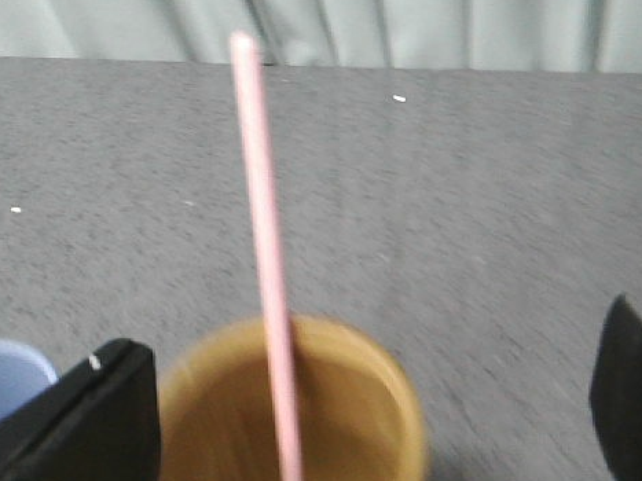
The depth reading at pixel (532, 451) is 12.8 in.
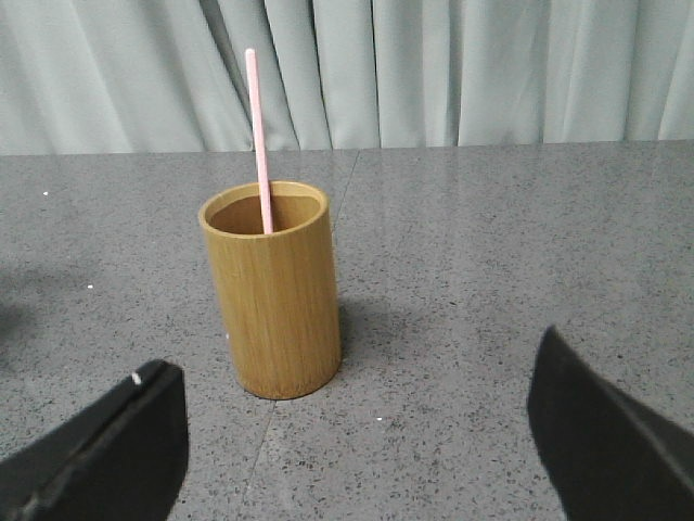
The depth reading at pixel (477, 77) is 27.5 in.
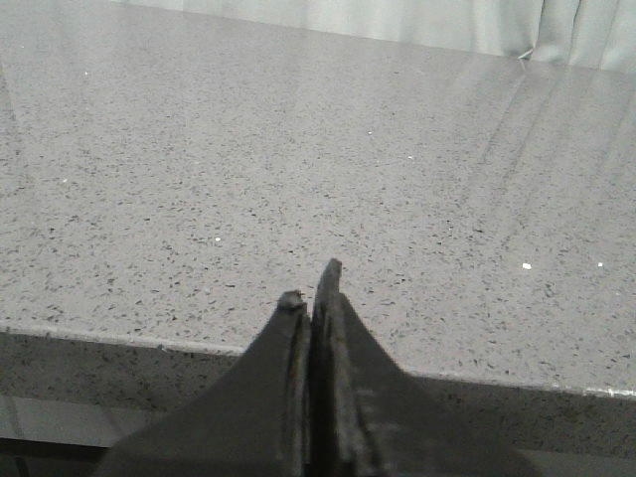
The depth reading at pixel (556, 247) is 11.0 in.
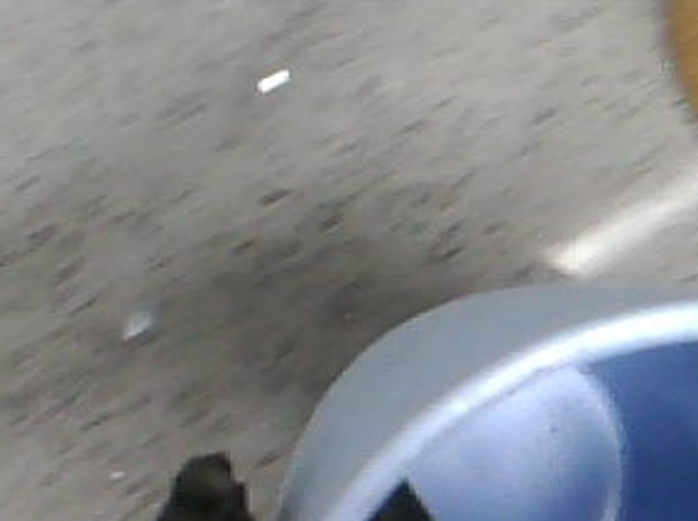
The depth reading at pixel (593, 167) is 9.5 in.
